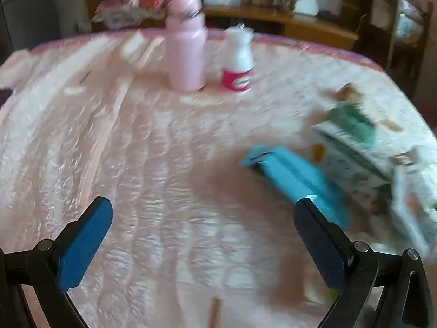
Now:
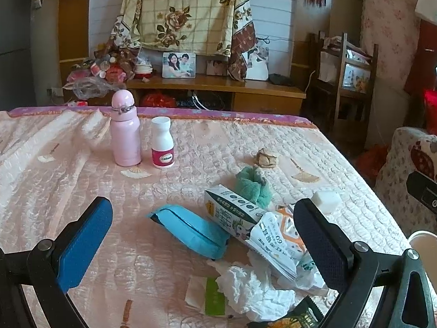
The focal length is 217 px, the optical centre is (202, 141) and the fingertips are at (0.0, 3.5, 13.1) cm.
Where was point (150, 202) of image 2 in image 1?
[228, 140]
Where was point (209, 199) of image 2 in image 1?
[318, 140]
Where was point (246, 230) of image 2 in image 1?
[372, 187]
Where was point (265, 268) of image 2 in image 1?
[394, 241]
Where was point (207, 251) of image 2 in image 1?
[333, 217]
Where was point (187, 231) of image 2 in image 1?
[301, 187]
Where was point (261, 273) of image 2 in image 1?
[391, 248]
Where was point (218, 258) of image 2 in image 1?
[346, 228]
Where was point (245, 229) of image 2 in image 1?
[371, 186]
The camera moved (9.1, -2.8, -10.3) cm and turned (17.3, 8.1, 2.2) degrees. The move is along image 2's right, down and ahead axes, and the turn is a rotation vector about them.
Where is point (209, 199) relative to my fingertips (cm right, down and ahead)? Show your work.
In image 1: (318, 140)
Lens distortion: too large to triangulate
Estimated depth ≈ 32.8 cm
Right of the camera = (x − centre x) × depth ÷ focal length = (209 − 202) × 32.8 ÷ 217 = 1.1 cm
Down from the camera = (y − centre y) × depth ÷ focal length = (199 − 141) × 32.8 ÷ 217 = 8.8 cm
Offset = (right, down, depth) − fingertips = (1.1, 8.8, 32.8) − (0.0, 3.5, 13.1) = (1.1, 5.3, 19.7) cm
Between the fingers? no
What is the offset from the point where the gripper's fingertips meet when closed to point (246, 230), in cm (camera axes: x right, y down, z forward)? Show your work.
In image 1: (372, 187)
Lens distortion: too large to triangulate
Estimated depth ≈ 27.0 cm
Right of the camera ≈ 5.8 cm
Down from the camera ≈ 11.9 cm
Offset = (right, down, depth) − fingertips = (5.8, 11.9, 27.0) − (0.0, 3.5, 13.1) = (5.8, 8.4, 13.9) cm
Between the fingers? no
